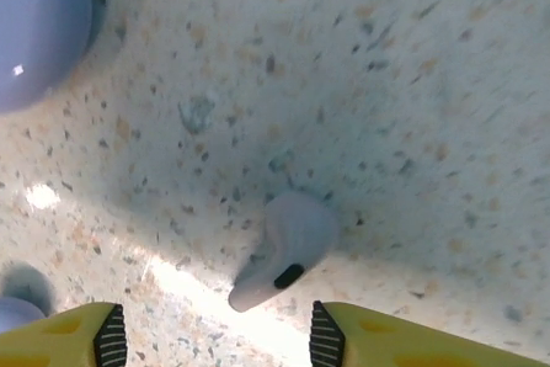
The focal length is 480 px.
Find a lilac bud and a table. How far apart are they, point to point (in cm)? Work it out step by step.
Lilac bud: pixel (288, 246), depth ≈ 10.7 cm
Table: pixel (431, 31), depth ≈ 9.7 cm
Difference across the image ≈ 5.3 cm
Depth difference = 10.7 - 9.7 = 1.0 cm
Straight-line distance = √(difference across the image² + depth difference²) = √(5.3² + 1.0²) = 5.4 cm
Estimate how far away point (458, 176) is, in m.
0.101
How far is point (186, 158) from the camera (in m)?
0.113
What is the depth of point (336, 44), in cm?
10.1
